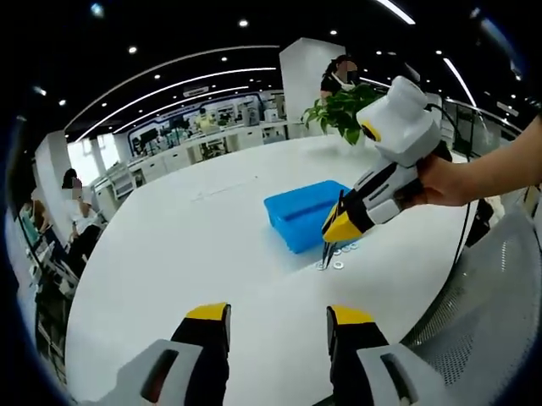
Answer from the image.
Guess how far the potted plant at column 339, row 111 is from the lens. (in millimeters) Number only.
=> 604
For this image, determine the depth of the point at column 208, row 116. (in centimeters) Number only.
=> 416.0
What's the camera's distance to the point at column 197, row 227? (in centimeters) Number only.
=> 39.0
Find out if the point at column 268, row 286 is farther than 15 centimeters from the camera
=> yes
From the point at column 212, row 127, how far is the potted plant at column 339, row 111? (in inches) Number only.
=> 170.0
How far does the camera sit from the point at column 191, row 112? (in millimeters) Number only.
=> 3935
